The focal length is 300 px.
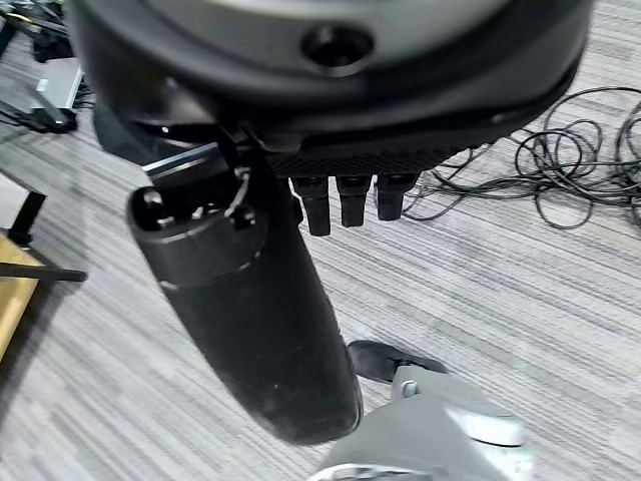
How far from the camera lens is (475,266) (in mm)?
574

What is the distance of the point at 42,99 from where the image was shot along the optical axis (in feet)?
3.148

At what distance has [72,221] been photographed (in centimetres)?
88.8

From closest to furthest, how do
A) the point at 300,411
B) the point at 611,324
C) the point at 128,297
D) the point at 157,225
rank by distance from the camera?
1. the point at 157,225
2. the point at 300,411
3. the point at 611,324
4. the point at 128,297

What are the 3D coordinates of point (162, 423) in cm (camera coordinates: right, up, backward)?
(-35.4, -39.8, -68.6)

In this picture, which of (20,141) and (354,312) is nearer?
(354,312)

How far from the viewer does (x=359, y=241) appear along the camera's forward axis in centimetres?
63.7

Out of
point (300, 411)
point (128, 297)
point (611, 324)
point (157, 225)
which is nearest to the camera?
point (157, 225)

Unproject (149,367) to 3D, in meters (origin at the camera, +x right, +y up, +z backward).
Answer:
(-0.401, -0.283, -0.719)

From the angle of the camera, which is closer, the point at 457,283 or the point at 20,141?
the point at 457,283

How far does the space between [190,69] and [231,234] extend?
0.030 meters

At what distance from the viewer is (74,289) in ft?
2.755

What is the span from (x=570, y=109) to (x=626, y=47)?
164 millimetres

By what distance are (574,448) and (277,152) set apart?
0.699m

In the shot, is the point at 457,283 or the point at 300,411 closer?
the point at 300,411

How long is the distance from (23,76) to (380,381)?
5.198 feet

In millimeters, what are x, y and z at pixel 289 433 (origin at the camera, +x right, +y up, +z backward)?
(-10, -64, -104)

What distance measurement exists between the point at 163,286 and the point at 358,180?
0.068 meters

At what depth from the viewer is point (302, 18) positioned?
4.1cm

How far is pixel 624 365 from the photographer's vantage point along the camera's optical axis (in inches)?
19.64

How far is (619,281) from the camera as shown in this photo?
0.522 meters

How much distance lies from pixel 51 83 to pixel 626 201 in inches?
60.46

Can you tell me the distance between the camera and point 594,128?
551 mm
